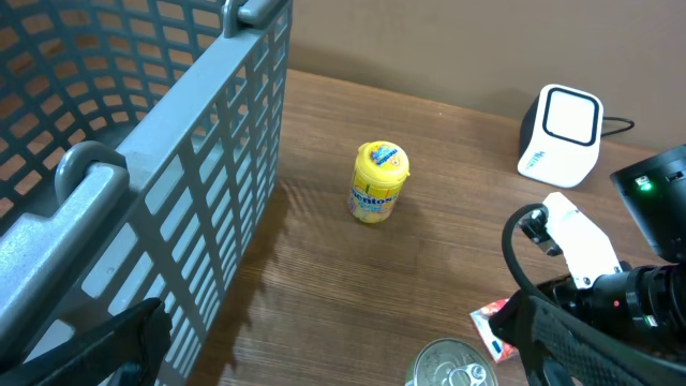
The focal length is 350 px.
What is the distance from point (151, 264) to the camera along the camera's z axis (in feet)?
0.496

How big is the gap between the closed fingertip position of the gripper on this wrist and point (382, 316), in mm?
280

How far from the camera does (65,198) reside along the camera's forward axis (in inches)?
3.30

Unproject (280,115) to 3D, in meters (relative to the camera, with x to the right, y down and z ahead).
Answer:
(-0.057, -0.071, 0.313)

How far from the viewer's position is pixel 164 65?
0.359m

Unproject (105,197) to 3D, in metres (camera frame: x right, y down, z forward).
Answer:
(-0.058, 0.001, 0.084)

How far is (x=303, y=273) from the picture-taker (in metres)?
0.376

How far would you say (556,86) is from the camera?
49.3 cm

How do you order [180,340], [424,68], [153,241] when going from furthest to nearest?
[424,68]
[180,340]
[153,241]

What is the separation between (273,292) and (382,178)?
0.162 metres

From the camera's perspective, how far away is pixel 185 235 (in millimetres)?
178

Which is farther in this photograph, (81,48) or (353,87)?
(353,87)

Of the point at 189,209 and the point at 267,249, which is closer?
the point at 189,209

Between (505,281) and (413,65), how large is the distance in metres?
0.361

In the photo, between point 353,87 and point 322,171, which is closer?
point 322,171

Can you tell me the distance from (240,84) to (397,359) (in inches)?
11.13

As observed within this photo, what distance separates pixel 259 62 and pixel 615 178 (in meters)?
0.242

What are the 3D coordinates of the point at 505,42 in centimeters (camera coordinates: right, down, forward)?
(24.0, -22.4, 51.0)

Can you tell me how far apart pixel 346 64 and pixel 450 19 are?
0.583ft

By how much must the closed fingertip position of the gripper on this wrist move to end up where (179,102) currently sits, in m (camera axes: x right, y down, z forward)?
(-0.056, -0.065, 0.024)

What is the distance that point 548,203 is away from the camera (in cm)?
30.7

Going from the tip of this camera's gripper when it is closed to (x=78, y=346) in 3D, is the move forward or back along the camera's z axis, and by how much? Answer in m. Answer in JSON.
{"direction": "back", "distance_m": 0.028}

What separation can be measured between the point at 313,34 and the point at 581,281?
0.499m

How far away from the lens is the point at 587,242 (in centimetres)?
27.7

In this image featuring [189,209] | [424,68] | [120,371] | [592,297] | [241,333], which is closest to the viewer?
[120,371]

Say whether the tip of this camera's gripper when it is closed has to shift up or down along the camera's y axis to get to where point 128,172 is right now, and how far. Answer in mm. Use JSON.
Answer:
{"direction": "up", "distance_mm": 39}

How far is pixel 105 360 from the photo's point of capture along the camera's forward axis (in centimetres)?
7.2
